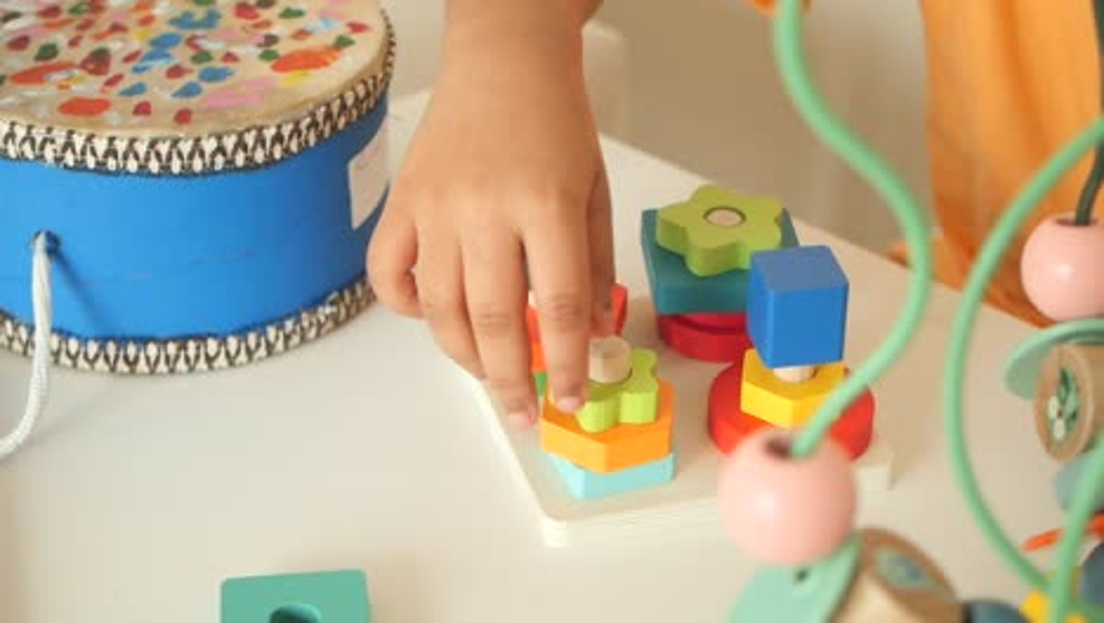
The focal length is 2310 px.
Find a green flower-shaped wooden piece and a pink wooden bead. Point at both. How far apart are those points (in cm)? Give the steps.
Green flower-shaped wooden piece: at (720, 230), depth ≈ 63.2 cm
Pink wooden bead: at (786, 501), depth ≈ 41.9 cm
Difference in the image plane ≈ 5.7 cm
Depth difference = 63.2 - 41.9 = 21.3 cm
Straight-line distance = sqrt(difference in the image plane^2 + depth difference^2) = sqrt(5.7^2 + 21.3^2) = 22.0 cm
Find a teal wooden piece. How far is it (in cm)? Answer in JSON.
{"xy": [690, 284], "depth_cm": 62.6}
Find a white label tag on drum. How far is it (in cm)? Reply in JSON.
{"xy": [369, 178], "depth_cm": 66.3}
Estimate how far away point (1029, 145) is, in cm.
76.4
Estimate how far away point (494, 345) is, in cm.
58.1
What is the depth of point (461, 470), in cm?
60.9
